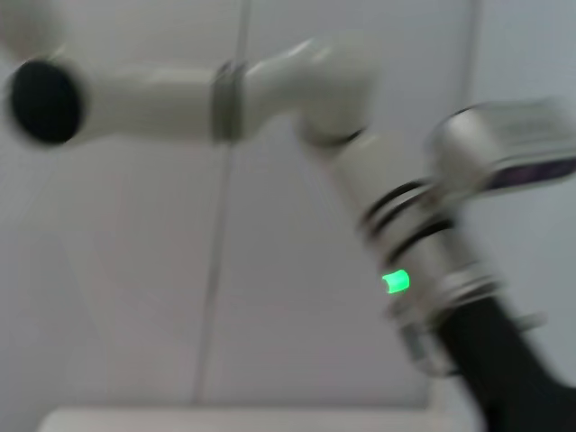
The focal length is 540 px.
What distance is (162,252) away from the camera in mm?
749

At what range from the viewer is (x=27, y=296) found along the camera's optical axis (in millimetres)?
719

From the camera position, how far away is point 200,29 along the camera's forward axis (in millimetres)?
742

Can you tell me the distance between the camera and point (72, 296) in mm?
730

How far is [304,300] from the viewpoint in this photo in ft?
2.594

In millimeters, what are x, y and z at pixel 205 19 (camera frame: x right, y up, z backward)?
(-111, 265, -742)

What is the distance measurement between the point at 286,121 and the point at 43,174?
1.076 ft

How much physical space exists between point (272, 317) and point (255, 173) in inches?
8.19

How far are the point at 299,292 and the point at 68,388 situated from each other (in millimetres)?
333

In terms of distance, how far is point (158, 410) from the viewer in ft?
2.339

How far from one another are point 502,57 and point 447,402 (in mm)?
505

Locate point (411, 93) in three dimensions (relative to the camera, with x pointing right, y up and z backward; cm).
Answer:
(18.0, 17.9, -79.8)

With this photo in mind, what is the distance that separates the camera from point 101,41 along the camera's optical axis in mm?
721

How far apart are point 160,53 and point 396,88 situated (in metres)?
0.334

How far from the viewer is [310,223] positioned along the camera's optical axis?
0.786 metres

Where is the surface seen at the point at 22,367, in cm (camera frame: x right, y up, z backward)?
(-34.5, -19.7, -72.1)

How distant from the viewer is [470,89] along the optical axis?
0.806m

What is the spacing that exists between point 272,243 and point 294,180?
94mm
